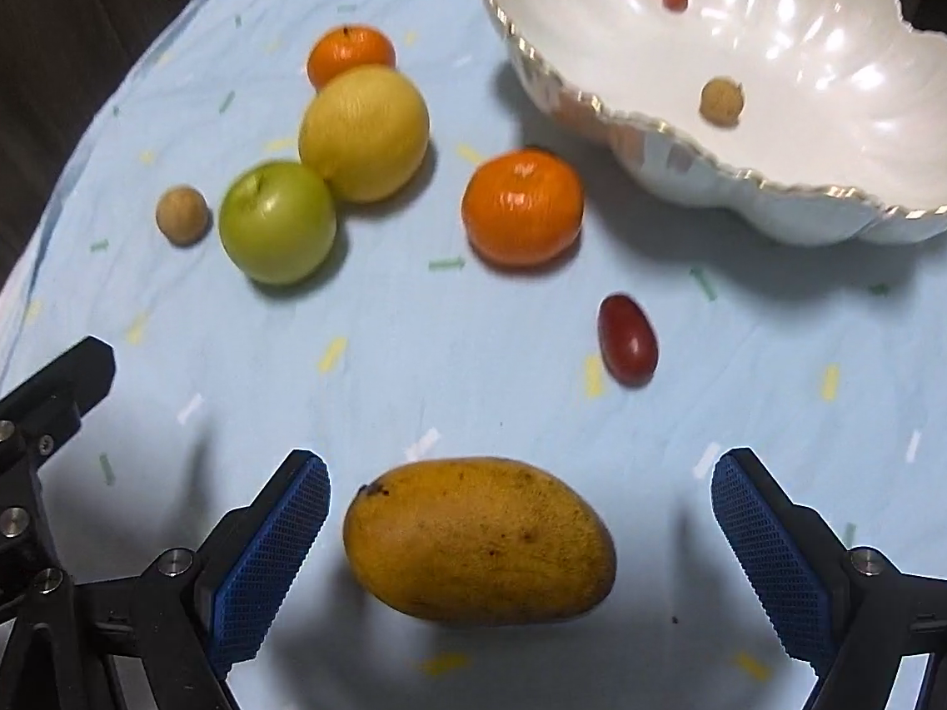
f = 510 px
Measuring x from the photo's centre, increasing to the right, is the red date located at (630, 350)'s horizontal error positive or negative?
positive
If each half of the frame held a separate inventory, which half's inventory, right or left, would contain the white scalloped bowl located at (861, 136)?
right
